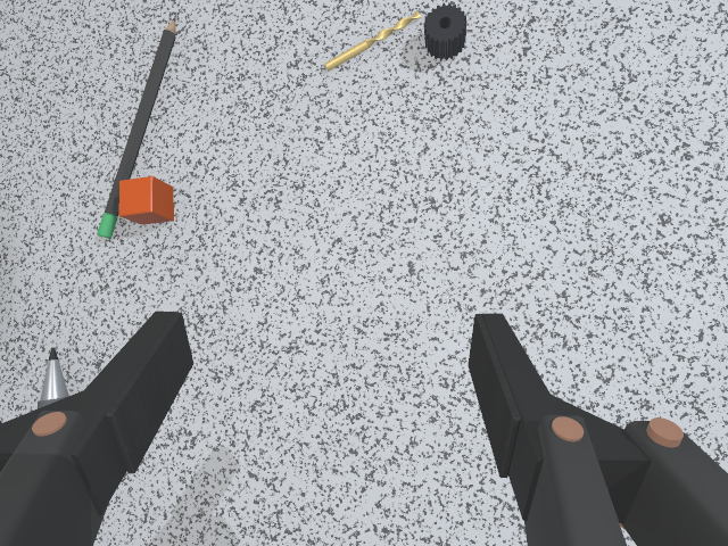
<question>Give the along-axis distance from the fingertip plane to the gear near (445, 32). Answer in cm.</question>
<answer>18.7 cm</answer>
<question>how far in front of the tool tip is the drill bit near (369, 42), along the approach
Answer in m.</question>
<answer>0.209 m</answer>
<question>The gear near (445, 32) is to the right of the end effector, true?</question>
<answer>Yes</answer>
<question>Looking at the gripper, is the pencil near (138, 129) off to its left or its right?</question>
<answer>Left</answer>
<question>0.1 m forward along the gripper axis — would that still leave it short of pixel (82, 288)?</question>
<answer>Yes</answer>
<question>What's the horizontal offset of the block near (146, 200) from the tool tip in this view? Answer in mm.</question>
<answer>Left 118 mm</answer>
